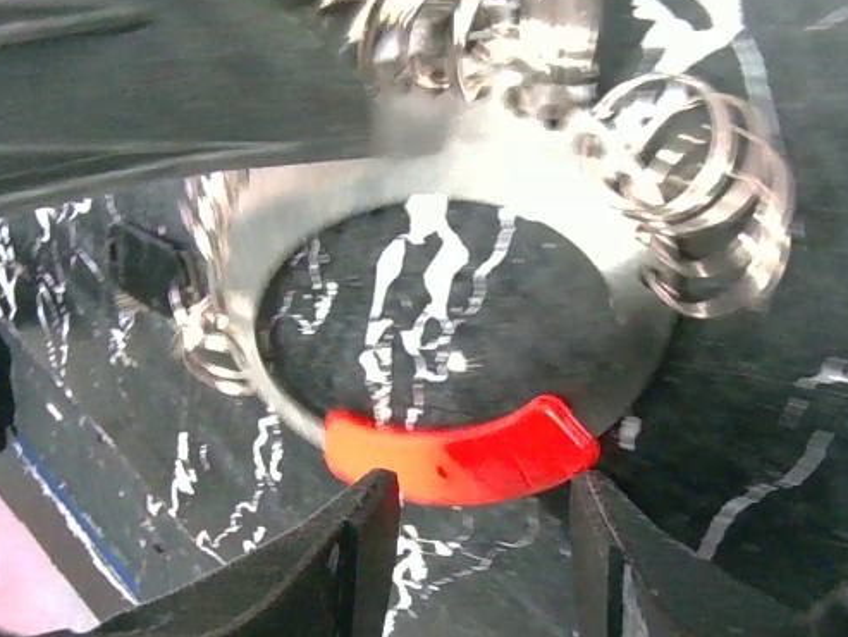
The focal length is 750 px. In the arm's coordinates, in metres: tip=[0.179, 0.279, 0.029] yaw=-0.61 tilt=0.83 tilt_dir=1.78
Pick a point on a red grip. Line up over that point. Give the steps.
Red grip: at (504, 458)
Going straight down, the gripper lands at: (509, 468)
Gap right in the image ≈ -0.001 m
Gap up in the image ≈ 0.002 m
Image right, in the arm's axes = (cos(yaw), sin(yaw)) = (cos(-0.61), sin(-0.61)) = (0.820, -0.573)
Image up, in the arm's axes = (-sin(yaw), cos(yaw)) = (0.573, 0.820)
Move = gap right · image right + gap up · image up = -0.001 · (0.820, -0.573) + 0.002 · (0.573, 0.820) = (0.000, 0.002) m
Goal = tip + move = (0.179, 0.279) + (0.000, 0.002) = (0.179, 0.281) m
Distance to move = √(0.000² + 0.002²) = 0.002 m
Lined up before moving (within 0.02 m)? 0.002 < 0.02, so yes
